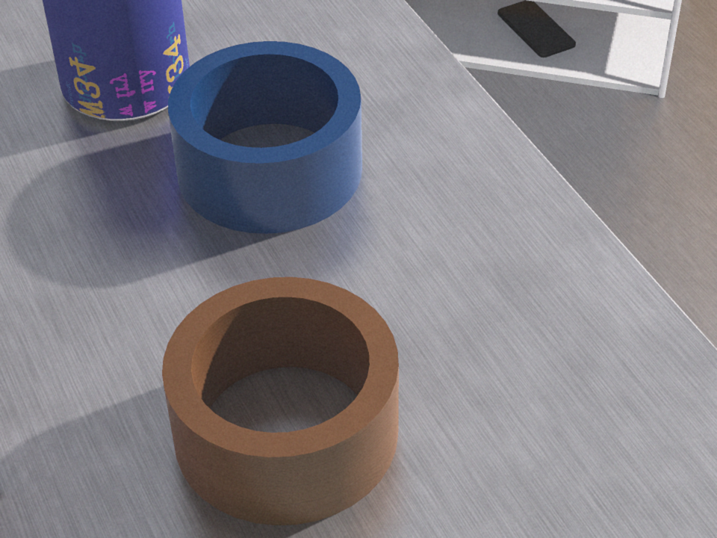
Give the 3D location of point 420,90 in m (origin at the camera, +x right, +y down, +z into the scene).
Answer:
(0.035, -0.102, 0.812)

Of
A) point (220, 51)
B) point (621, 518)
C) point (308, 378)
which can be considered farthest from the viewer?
point (220, 51)

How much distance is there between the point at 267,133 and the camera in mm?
788

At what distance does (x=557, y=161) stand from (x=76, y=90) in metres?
1.44

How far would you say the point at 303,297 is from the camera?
24.97 inches

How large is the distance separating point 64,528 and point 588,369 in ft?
0.81

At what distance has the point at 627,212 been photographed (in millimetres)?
2066

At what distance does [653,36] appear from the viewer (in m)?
2.34

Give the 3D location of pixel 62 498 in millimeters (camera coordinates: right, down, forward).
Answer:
(-128, 100, 619)

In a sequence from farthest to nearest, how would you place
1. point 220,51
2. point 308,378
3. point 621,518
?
point 220,51
point 308,378
point 621,518

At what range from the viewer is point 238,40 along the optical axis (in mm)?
848

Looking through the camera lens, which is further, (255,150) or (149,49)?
(149,49)

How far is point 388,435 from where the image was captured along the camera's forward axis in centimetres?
61.1

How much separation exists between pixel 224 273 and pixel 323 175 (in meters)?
0.07

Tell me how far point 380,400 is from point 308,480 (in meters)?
0.04

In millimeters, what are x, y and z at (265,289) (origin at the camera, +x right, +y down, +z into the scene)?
(-42, 9, 638)

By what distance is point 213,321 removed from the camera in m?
0.62

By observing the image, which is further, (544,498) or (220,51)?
(220,51)

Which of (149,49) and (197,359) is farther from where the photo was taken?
(149,49)

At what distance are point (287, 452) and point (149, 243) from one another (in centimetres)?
19.3

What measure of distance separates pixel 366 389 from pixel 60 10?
0.941 feet

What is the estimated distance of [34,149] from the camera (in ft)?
2.56

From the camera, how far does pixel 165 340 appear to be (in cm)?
68.2
